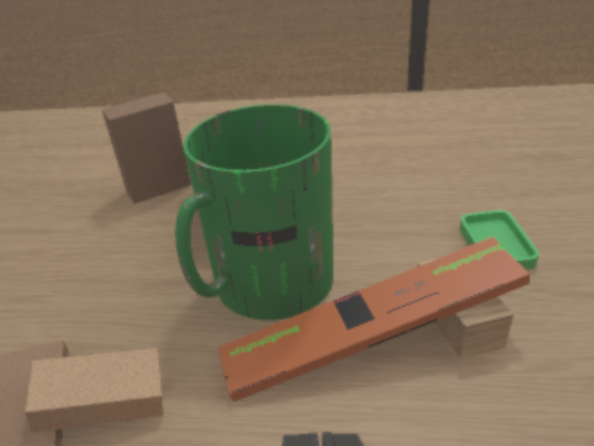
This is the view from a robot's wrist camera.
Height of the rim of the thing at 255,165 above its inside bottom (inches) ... 5
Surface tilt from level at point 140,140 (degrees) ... 90
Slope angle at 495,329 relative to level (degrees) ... 89
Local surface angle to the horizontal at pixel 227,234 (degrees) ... 89
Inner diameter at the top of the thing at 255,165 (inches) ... 4
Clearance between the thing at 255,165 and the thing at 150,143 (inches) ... 5
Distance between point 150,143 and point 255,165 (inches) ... 6
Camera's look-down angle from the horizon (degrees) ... 34
